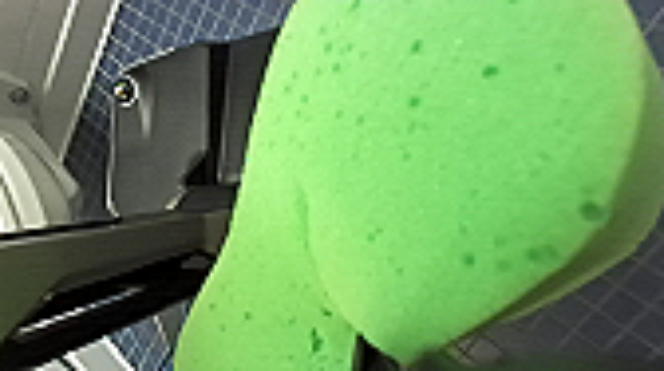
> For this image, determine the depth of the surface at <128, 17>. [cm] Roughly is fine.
About 101cm.
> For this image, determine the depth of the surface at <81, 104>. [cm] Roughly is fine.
About 112cm.
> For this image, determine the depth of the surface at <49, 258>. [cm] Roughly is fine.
About 18cm.
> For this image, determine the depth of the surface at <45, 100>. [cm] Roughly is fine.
About 103cm.
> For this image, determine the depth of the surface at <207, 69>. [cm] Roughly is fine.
About 55cm.
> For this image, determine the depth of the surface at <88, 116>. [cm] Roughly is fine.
About 111cm.
